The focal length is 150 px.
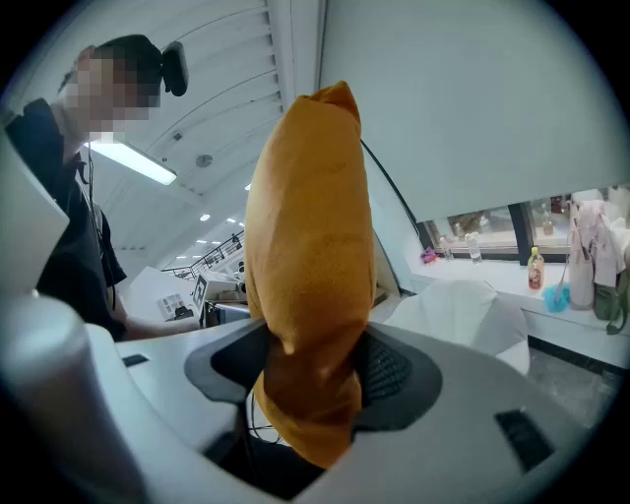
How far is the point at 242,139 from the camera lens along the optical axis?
176.6 cm

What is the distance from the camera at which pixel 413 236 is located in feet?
4.421

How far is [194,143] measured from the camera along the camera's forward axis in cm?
130.9

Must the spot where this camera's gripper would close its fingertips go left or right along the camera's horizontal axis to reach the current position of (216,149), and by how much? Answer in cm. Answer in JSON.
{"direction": "left", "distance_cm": 136.7}

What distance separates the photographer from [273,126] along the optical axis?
1851mm

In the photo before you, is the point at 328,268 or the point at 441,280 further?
the point at 441,280

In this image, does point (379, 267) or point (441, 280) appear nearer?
point (441, 280)

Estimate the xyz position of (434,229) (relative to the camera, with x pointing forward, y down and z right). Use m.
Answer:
(1.321, -0.204, 1.284)

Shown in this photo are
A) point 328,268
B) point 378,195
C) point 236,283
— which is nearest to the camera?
point 328,268

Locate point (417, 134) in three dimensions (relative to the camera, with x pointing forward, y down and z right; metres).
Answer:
(0.736, -0.781, 0.707)

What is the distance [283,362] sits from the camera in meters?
0.086

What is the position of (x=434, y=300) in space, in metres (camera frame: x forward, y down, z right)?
(0.768, 0.332, 0.772)

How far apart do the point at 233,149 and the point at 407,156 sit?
2.283 m

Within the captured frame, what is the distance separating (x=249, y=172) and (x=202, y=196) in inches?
40.76

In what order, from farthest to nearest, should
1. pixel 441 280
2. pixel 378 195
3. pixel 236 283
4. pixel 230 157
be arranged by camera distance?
pixel 230 157 > pixel 378 195 > pixel 441 280 > pixel 236 283

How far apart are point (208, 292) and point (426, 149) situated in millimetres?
1320

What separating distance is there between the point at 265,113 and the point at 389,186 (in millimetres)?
1869

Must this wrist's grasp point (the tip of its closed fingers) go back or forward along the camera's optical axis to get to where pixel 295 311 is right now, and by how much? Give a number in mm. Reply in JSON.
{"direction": "back", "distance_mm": 26}

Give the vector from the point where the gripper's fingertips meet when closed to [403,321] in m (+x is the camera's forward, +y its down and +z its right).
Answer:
(0.764, 0.445, 0.619)

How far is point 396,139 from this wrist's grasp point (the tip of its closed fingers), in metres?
1.415

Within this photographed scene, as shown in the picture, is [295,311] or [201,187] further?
[201,187]

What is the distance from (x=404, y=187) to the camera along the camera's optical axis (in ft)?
3.957

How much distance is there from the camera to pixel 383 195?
1.353 metres

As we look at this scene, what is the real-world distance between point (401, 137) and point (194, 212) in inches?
131.11

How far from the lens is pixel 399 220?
1352 millimetres

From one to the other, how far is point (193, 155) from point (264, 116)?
1092 millimetres

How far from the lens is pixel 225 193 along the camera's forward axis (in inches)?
95.04
